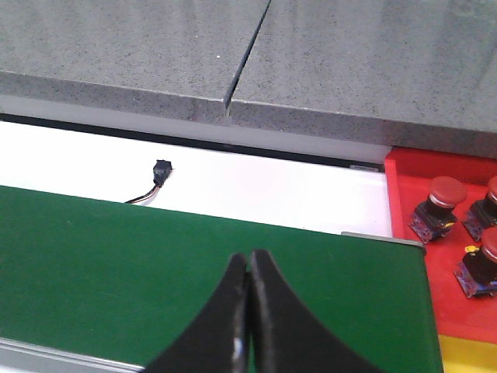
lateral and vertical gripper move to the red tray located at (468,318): Right 8.5 inches, down 7.7 inches.
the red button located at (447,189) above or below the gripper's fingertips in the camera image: Above.
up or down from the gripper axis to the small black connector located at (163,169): Down.
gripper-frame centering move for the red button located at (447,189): Right 8.1 inches, down 3.2 inches.
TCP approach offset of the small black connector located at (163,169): 15.1 inches.
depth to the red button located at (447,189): 15.8 inches.
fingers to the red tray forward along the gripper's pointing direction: 8.4 inches.
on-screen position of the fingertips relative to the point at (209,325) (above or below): Above.
